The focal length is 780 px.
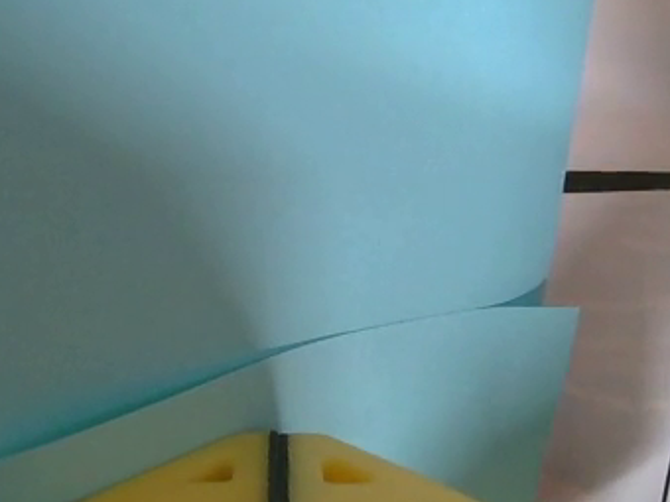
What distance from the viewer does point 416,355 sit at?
4.48 inches

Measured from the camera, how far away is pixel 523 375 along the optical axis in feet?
0.456

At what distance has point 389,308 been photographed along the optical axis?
0.107 meters

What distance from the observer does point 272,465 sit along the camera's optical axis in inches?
3.26

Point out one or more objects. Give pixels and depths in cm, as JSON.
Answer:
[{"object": "paper", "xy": [231, 26], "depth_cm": 7.7}]

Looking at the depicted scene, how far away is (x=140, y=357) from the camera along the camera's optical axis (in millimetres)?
78

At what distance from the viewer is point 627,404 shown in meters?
0.187

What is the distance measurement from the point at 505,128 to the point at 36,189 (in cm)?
7.5

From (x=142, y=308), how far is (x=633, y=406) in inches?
5.74

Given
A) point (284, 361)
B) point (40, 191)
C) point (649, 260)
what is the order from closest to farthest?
point (40, 191) < point (284, 361) < point (649, 260)

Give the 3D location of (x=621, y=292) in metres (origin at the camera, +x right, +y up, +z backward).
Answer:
(0.059, -0.008, -0.169)

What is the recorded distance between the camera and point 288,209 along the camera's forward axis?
89mm

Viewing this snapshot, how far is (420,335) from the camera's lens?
114 mm

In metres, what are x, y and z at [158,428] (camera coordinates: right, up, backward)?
(-0.018, -0.018, -0.081)

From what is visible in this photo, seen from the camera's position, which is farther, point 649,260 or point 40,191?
point 649,260

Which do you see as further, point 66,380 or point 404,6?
point 404,6

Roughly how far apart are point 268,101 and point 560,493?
12.1 centimetres

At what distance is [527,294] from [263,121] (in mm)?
70
